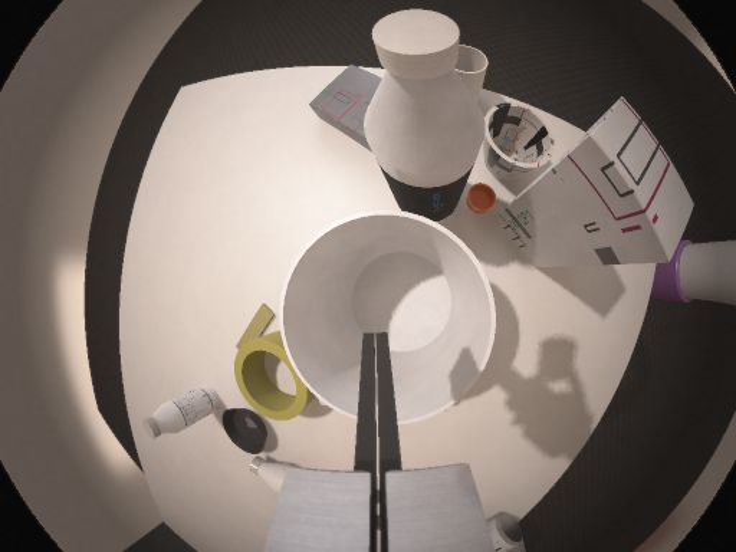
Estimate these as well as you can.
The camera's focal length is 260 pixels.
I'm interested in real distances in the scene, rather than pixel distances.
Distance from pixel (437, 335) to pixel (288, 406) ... 0.190 m
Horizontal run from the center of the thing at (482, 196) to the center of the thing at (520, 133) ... 0.059 m
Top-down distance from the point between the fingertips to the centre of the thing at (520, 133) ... 0.192 m
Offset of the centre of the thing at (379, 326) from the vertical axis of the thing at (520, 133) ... 0.196 m
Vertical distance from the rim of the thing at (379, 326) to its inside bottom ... 0.117 m
